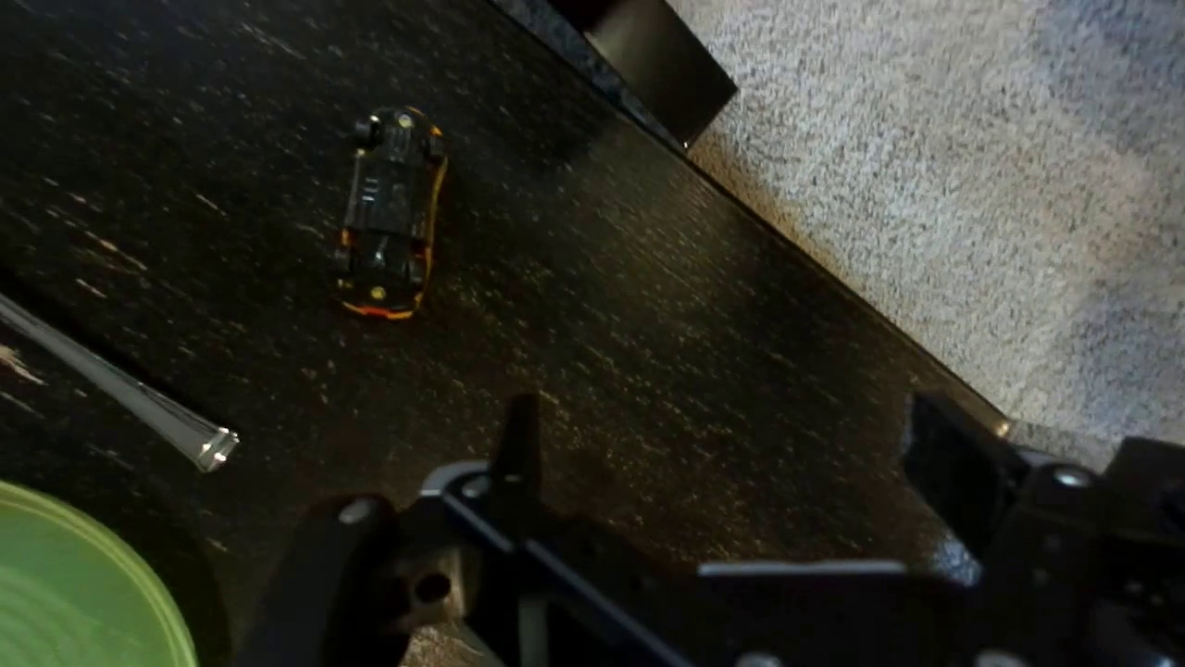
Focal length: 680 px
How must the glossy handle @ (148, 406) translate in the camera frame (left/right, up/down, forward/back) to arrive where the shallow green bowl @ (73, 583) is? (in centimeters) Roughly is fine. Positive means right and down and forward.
(-3, 6, 0)
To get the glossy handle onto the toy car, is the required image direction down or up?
up
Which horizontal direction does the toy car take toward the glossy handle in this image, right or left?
left
